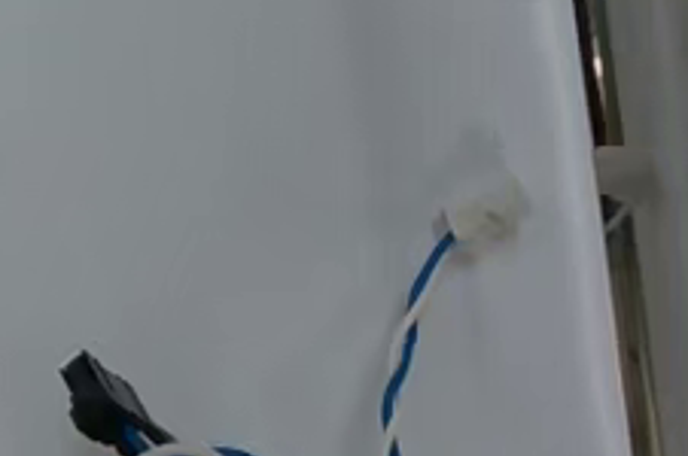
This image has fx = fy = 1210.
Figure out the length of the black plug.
about 1.3 centimeters
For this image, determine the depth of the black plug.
about 13.4 centimeters
